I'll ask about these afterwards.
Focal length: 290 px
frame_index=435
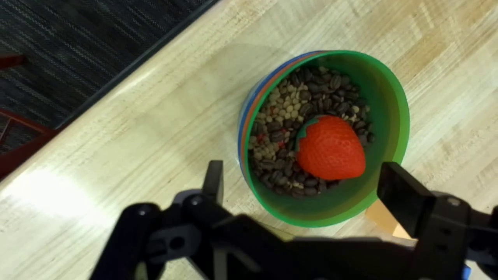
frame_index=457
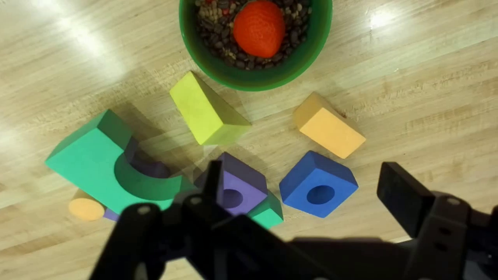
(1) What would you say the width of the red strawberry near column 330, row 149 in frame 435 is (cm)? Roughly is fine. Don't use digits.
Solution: four centimetres
